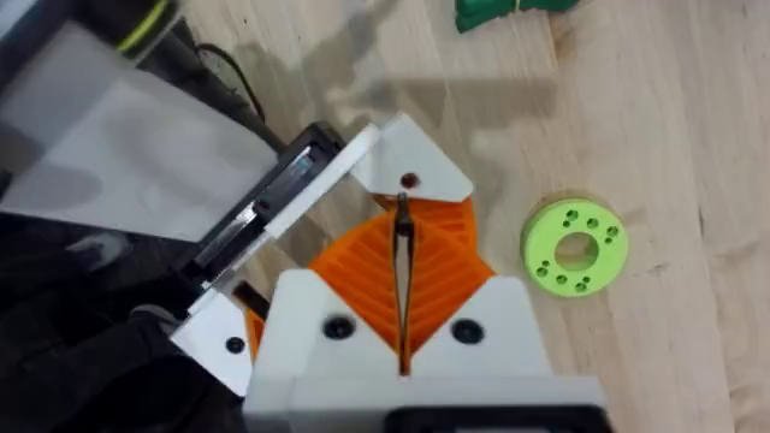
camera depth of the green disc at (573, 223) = 36 cm.
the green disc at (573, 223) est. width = 9 cm.
